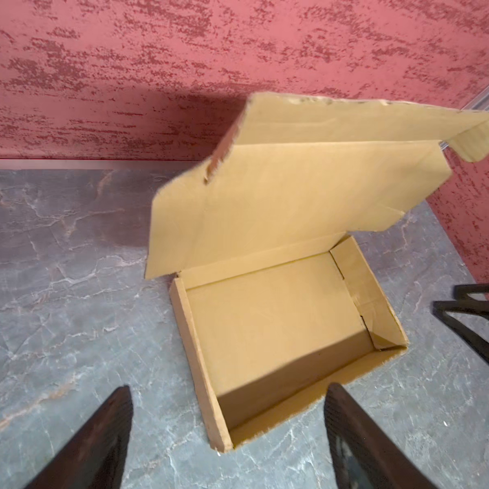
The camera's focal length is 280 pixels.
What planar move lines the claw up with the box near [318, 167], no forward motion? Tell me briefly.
Shift 7.8 cm right and 3.5 cm up.
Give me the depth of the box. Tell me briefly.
23.6 cm.
